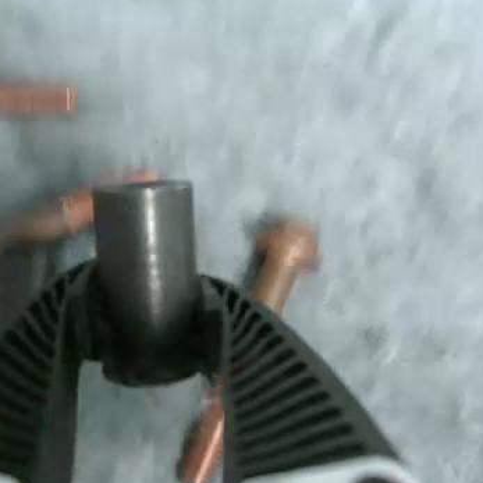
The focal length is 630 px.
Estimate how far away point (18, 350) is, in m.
0.099
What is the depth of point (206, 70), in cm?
21.2
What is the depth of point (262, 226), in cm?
18.8
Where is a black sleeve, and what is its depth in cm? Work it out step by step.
Location: (142, 241)
Edges: (139, 185), (152, 384)
Size in the image = sqrt((152 - 139)^2 + (384 - 185)^2) = 199 px
Physical size ≈ 3.7 cm
Depth = focal length * physical size / size in the image = 630 * 3.7 / 199 = 11.7 cm
